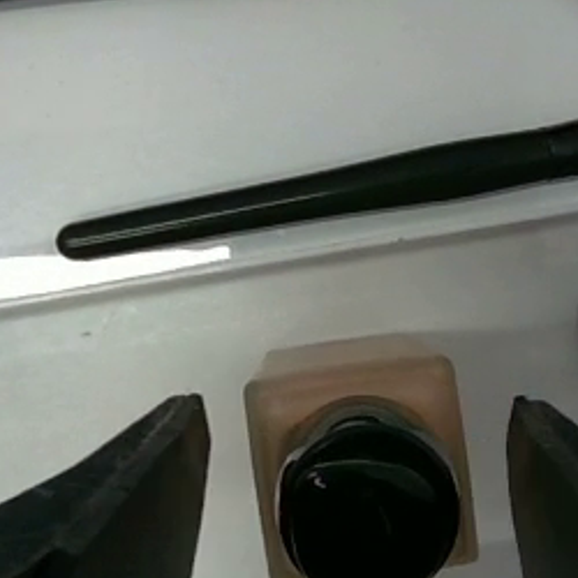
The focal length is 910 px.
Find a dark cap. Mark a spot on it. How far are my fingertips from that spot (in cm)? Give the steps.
Where the fingertips would meet: pixel (353, 417), depth ≈ 14.9 cm
Dark cap: pixel (366, 491), depth ≈ 10.3 cm
Ahead = object depth - fingertip depth = 10.3 - 14.9 = -4.6 cm
Right of the fingertips ≈ 0.1 cm
Down from the fingertips ≈ 0.2 cm
Straight-line distance = √(ahead² + right² + down²) = √((-4.6)² + 0.1² + 0.2²) = 4.6 cm
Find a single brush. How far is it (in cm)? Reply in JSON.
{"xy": [500, 167], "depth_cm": 18.9}
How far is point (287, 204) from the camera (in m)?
0.189
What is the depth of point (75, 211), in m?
0.193
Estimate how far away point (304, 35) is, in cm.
19.5
